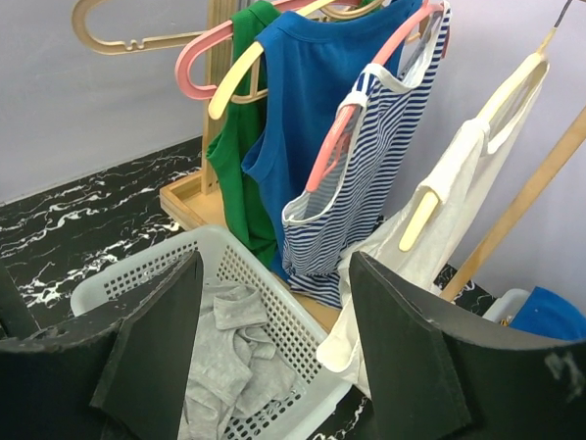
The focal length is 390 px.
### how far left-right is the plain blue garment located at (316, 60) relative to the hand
5.0 cm to the right

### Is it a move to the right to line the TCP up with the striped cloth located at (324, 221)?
yes

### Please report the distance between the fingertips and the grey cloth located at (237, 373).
42.3 cm

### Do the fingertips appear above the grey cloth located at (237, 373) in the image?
yes

